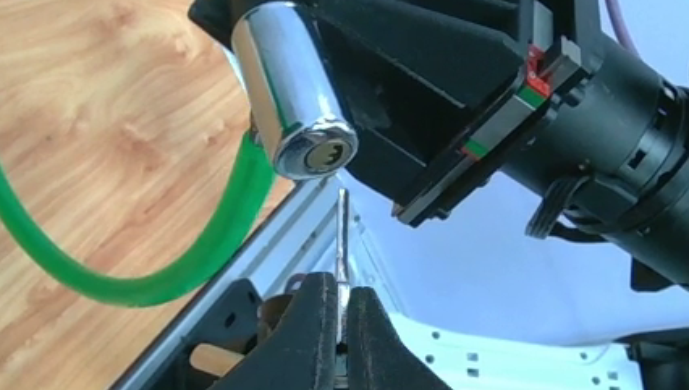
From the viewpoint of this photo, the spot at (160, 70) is 562mm away.
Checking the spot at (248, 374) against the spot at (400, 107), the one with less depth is the spot at (248, 374).
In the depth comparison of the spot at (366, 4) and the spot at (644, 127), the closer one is the spot at (366, 4).
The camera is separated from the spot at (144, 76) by 545mm.
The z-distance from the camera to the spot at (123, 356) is 457mm.
